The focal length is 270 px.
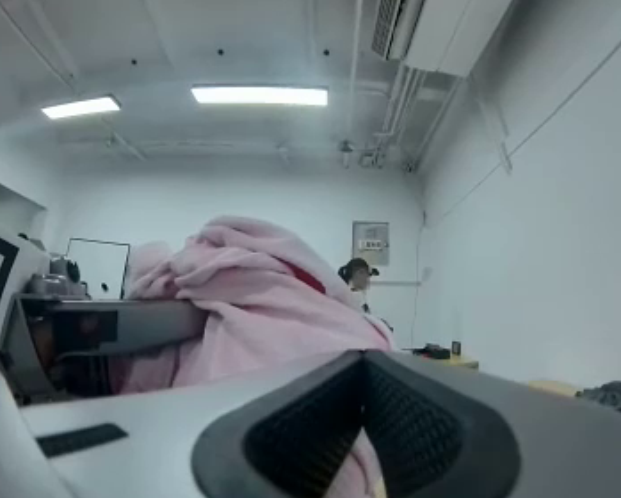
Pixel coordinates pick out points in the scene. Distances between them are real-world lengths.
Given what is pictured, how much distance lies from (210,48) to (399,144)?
2.43 m

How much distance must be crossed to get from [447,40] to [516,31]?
55.4 centimetres

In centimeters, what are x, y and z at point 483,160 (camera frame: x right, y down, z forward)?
(139.4, -70.2, 181.3)

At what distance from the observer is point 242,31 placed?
2075 mm

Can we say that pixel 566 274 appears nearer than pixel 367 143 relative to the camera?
Yes

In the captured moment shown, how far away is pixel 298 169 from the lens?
11.768 feet

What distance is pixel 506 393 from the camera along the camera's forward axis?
7.2cm

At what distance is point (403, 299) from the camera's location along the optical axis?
3.20 metres

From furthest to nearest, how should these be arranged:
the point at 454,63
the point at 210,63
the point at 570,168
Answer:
the point at 210,63
the point at 454,63
the point at 570,168

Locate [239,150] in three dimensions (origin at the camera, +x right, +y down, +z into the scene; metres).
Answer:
(-1.026, -1.350, 3.602)

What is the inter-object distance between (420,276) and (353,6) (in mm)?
3048

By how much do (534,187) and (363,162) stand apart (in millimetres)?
2488

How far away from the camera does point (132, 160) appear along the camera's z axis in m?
3.80

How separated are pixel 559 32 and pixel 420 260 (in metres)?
2.80

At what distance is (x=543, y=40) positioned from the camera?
0.94m

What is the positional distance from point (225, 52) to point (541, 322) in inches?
138.11

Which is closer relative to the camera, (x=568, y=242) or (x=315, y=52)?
(x=568, y=242)

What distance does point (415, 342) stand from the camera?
307.7 centimetres

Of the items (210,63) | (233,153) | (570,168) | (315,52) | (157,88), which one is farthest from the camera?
(233,153)

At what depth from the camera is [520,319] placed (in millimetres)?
1365

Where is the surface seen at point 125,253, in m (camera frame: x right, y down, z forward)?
(-2.529, 0.113, 3.443)

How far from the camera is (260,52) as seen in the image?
2308 millimetres

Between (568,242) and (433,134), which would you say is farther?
(433,134)
